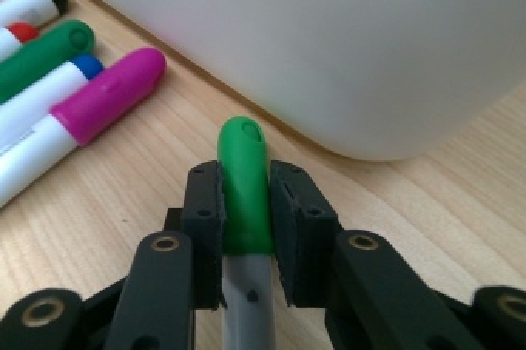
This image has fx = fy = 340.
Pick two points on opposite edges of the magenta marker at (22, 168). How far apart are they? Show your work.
Real span ~ 1.4 cm
Endpoints: (6, 147), (32, 180)
Span in the image = sqrt((32 - 6)**2 + (180 - 147)**2) = 42 px
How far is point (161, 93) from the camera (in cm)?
13.8
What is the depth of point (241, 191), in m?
0.090
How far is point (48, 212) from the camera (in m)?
0.115
